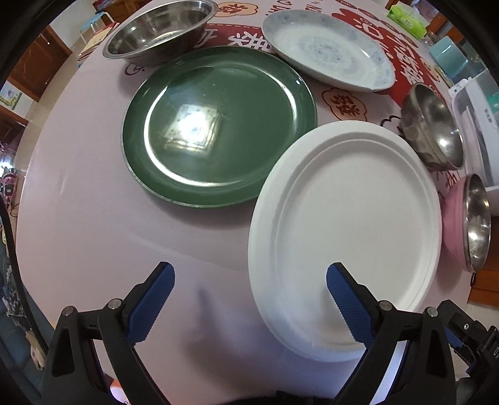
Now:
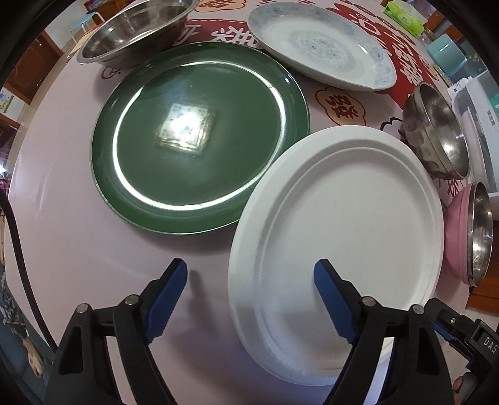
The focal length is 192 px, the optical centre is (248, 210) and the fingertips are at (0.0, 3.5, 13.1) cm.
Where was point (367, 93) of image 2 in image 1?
[368, 94]
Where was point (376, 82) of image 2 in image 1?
[376, 83]
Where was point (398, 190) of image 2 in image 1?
[395, 177]
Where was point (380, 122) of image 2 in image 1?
[380, 119]
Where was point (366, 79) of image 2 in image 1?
[367, 81]
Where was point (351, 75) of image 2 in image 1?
[354, 77]
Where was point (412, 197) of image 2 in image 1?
[409, 186]
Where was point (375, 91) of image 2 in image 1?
[375, 92]
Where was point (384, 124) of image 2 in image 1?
[383, 121]
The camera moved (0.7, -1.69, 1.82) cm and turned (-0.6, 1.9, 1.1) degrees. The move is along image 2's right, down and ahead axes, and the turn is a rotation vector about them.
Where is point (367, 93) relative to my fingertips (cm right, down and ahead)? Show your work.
Same point in image 1: (368, 94)
Lens distortion: too large to triangulate
Depth by eye ≈ 13.8 cm
Right of the camera ≈ 11.9 cm
Down from the camera ≈ -11.7 cm
Offset = (right, down, depth) - fingertips = (11.9, -11.7, 13.8) - (0.0, 3.5, 13.1) = (11.9, -15.2, 0.7) cm
Would closing now pinch that exact spot? no
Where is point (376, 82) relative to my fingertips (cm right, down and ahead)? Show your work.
Same point in image 1: (376, 83)
Lens distortion: too large to triangulate
Depth by eye ≈ 13.9 cm
Right of the camera ≈ 14.1 cm
Down from the camera ≈ -14.1 cm
Offset = (right, down, depth) - fingertips = (14.1, -14.1, 13.9) - (0.0, 3.5, 13.1) = (14.1, -17.6, 0.8) cm
Would closing now pinch that exact spot? no
